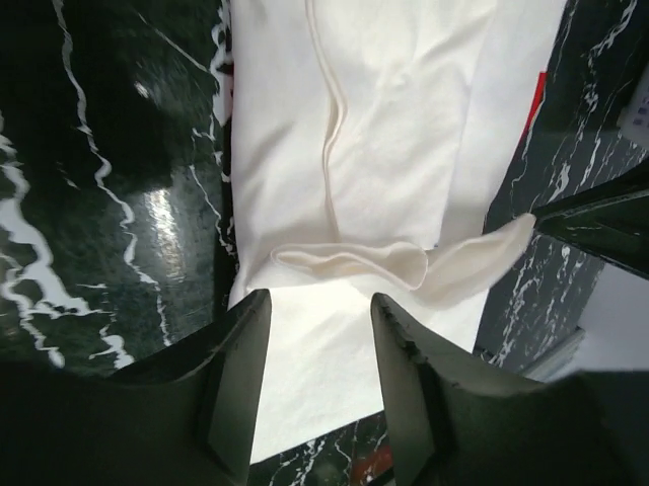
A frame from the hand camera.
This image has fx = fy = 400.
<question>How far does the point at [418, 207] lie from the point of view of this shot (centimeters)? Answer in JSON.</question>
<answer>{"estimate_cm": 24.8}</answer>
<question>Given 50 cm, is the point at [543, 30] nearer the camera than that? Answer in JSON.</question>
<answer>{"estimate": true}</answer>
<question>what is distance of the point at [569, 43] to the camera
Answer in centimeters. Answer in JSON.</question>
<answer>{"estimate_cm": 30.4}</answer>
